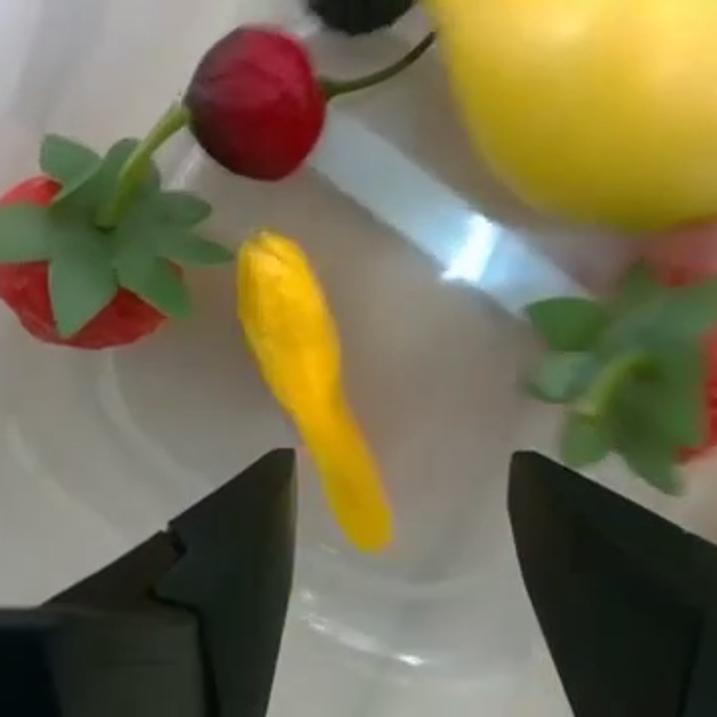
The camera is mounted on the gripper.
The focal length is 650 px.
To grasp the red cherry at (x=255, y=100), the gripper must open about 0.021 metres.
Measured point to point, the yellow lemon at (x=620, y=100) and the red cherry at (x=255, y=100) are 0.053 metres apart.
